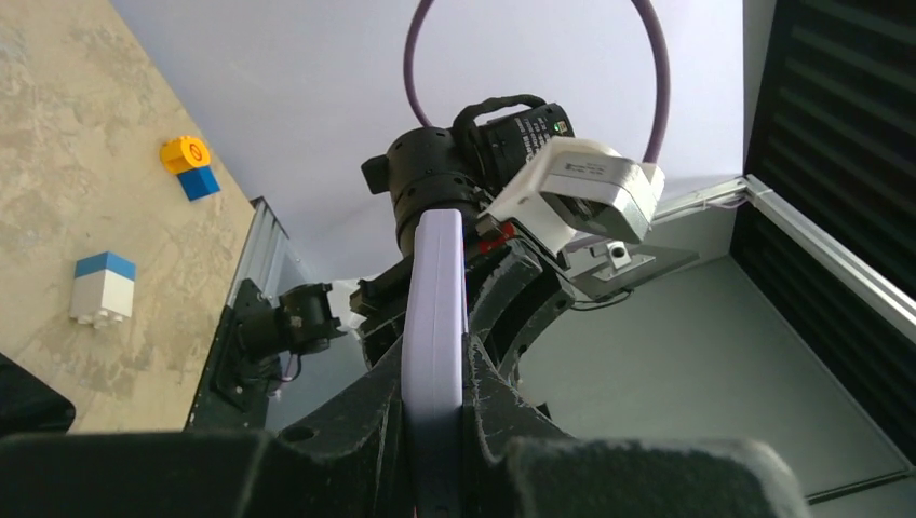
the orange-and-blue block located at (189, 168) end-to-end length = 8 cm
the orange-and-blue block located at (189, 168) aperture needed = 5 cm
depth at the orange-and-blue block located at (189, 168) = 61 cm
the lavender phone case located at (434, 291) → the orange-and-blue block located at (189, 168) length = 64 cm
